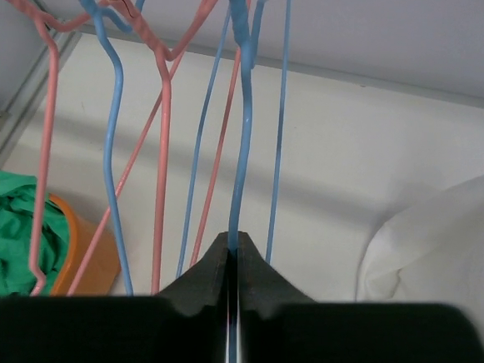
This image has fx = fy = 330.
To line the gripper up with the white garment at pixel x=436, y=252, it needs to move 30.1 cm right.
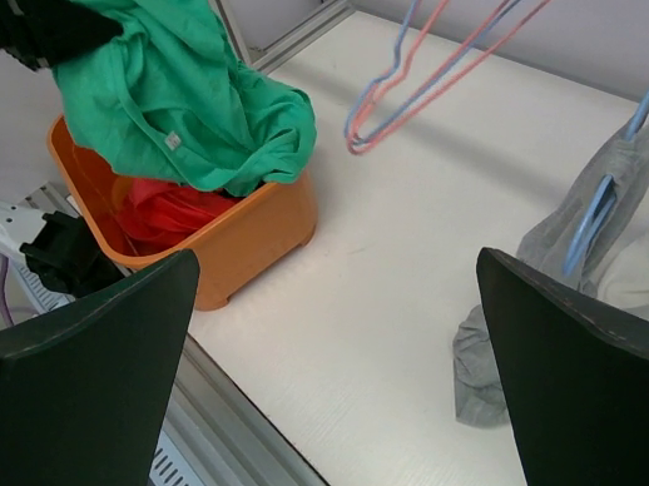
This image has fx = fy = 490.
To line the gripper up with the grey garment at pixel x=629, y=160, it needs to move 16.0 cm right.
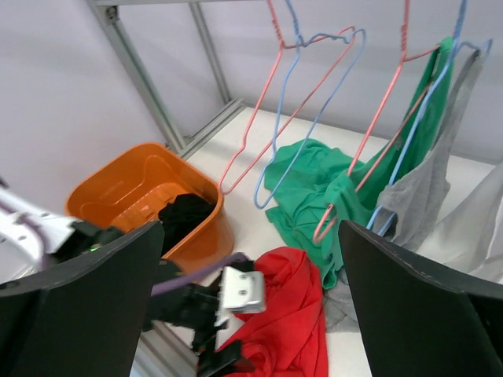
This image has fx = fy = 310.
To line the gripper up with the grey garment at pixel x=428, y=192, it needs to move 24.7 cm right.
